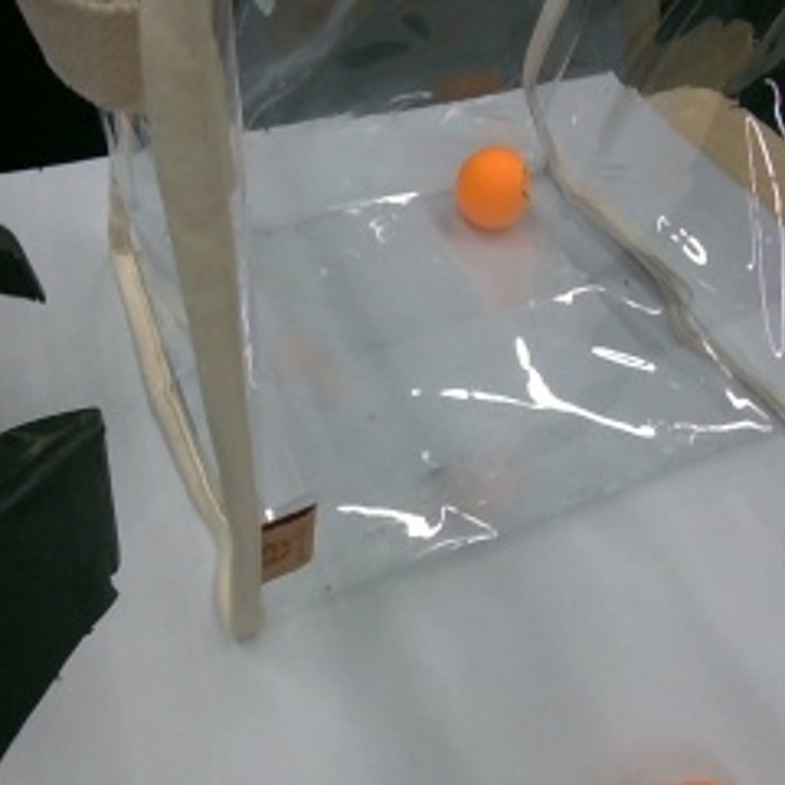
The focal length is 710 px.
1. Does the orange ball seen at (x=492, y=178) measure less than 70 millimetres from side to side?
Yes
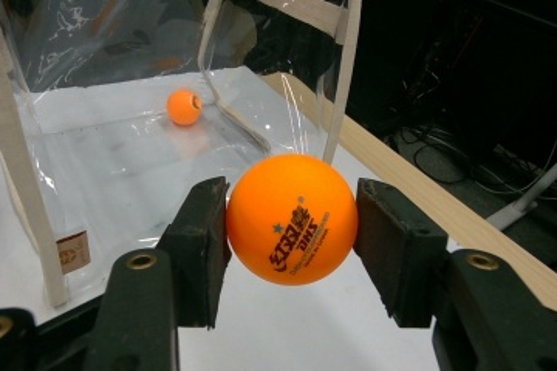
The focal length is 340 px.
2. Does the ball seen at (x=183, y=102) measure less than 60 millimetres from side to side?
Yes
